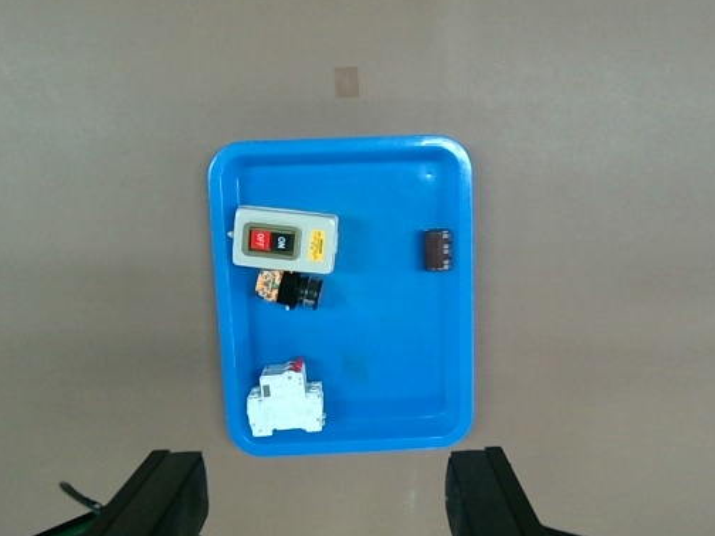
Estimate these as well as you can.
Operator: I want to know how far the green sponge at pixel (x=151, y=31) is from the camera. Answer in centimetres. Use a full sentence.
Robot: I can't answer that: there isn't a green sponge in the photo.
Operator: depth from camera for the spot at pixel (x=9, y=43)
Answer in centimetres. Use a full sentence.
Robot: Relative to the camera, the spot at pixel (x=9, y=43) sits at a depth of 54.7 centimeters.
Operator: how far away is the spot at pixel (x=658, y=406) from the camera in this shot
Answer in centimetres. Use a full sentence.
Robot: The camera depth at the spot at pixel (x=658, y=406) is 62.6 centimeters.
